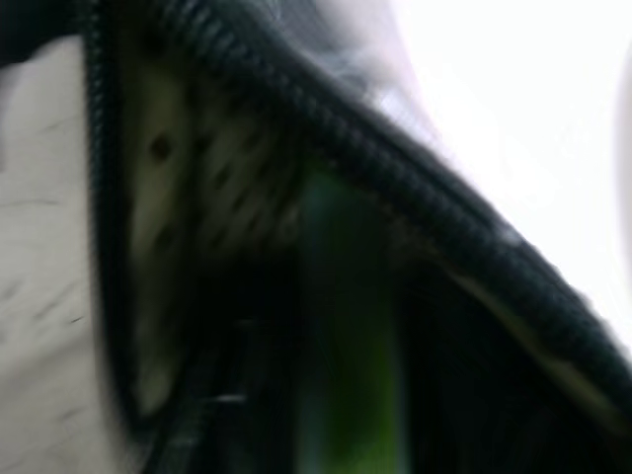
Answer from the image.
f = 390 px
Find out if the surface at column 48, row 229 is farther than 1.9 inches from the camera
yes
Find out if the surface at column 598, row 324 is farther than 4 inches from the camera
no
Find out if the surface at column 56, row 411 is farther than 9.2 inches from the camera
no
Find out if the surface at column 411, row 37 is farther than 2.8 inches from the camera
yes
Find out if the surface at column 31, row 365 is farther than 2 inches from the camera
yes
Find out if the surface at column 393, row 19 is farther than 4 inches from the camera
yes
